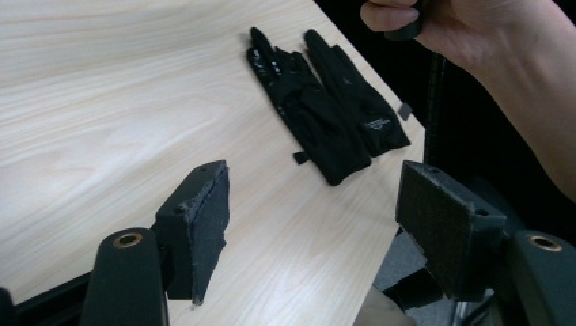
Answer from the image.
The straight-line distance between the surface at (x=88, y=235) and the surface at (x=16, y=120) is nine centimetres.
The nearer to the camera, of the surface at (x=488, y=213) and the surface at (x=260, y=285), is the surface at (x=488, y=213).
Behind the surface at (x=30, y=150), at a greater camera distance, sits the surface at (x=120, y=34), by eight centimetres.
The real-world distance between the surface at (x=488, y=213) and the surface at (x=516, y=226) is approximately forty-four centimetres.
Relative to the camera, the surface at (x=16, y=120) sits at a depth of twenty centimetres.
